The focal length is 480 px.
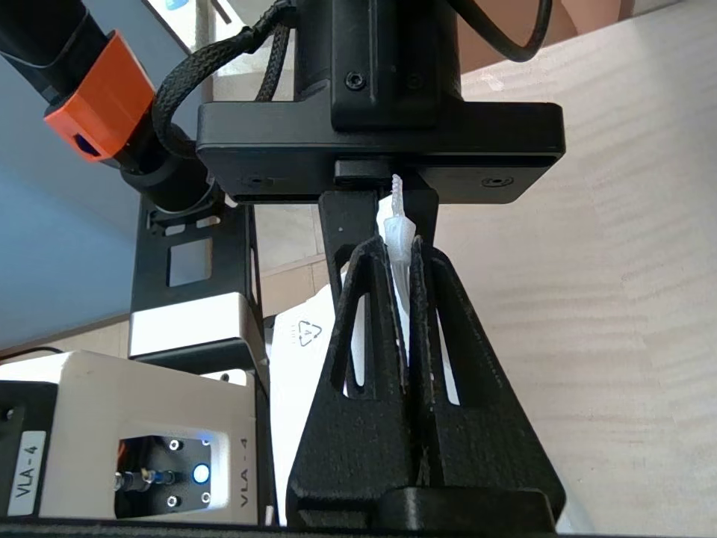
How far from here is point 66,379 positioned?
0.279 meters

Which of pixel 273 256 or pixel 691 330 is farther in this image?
pixel 273 256

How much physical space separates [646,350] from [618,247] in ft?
0.195

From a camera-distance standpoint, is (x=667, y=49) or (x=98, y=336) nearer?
(x=667, y=49)

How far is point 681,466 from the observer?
22.0 cm

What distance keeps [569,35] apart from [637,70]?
61mm

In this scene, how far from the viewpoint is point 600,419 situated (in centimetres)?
23.9

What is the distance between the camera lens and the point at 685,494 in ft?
0.706

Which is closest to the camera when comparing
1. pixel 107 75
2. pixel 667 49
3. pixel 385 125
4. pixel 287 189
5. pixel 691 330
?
pixel 385 125

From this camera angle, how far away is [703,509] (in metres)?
0.211

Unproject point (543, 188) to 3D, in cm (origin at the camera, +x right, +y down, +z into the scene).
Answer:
(11.4, -5.0, 29.6)

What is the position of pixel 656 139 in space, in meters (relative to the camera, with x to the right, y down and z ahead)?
(0.177, -0.077, 0.285)

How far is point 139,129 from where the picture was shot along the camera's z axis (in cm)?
46.4

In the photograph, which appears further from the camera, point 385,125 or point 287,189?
point 287,189

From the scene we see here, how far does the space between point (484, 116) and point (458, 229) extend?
155mm

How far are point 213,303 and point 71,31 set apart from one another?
283mm

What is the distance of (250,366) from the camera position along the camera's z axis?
0.521m

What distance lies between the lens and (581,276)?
0.886ft

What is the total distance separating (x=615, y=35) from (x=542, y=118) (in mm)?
227

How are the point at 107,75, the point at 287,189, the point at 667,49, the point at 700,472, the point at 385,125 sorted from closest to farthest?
1. the point at 385,125
2. the point at 287,189
3. the point at 700,472
4. the point at 667,49
5. the point at 107,75

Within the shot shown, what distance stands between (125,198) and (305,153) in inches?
41.52

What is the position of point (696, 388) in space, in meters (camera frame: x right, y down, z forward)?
(0.164, 0.058, 0.231)

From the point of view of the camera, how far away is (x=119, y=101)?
43.0cm
